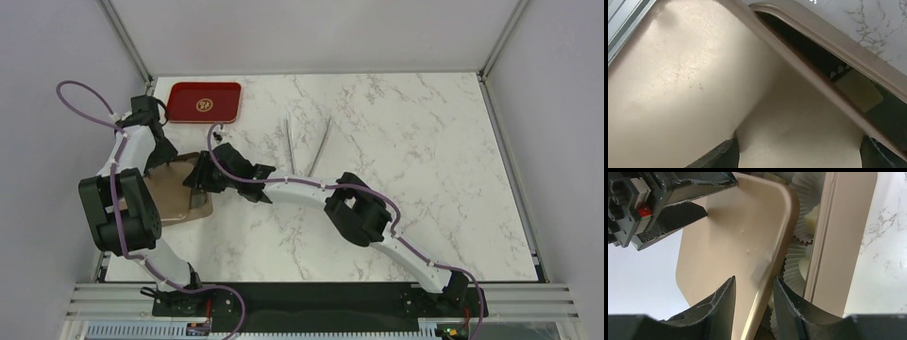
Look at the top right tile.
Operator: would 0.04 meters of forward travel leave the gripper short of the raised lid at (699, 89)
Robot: no
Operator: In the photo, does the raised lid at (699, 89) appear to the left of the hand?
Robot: yes
